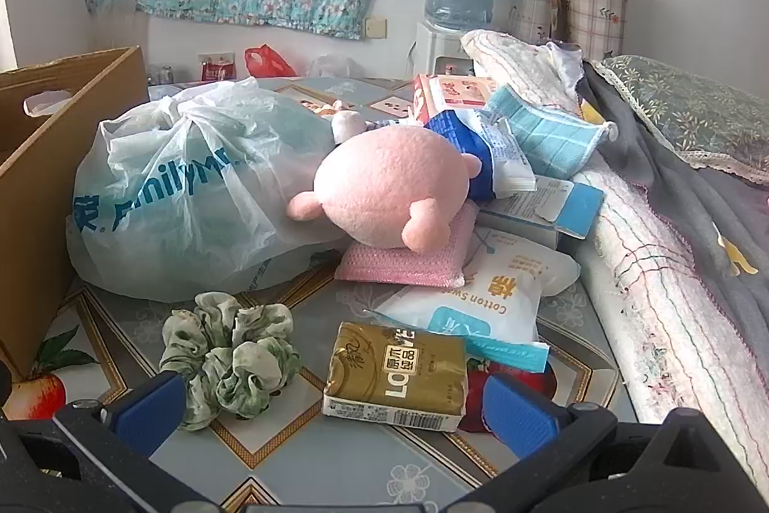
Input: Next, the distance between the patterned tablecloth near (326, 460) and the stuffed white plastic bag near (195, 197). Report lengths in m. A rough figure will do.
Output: 0.17 m
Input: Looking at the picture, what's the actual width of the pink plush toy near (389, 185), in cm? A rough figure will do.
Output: 8 cm
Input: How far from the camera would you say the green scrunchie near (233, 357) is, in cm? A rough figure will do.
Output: 23 cm
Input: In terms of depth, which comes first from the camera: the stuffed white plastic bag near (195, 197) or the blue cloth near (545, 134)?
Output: The stuffed white plastic bag
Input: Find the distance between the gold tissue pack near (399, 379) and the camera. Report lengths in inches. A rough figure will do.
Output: 9 in
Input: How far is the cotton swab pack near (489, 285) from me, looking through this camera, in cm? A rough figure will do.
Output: 27 cm
